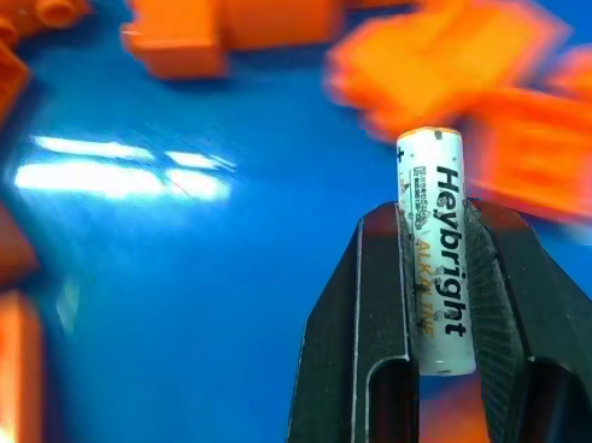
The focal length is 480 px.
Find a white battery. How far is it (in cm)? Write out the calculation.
Pixel: (435, 249)
Edges: (427, 127), (442, 376)
Size in pixels = sqrt((442 - 427)^2 + (376 - 127)^2) = 249 px
Physical size ≈ 5.0 cm
Depth = focal length * physical size / size in pixels = 480 * 5.0 / 249 = 9.6 cm
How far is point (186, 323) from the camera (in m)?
0.11
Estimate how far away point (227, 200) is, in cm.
12.6
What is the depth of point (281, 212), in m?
0.13
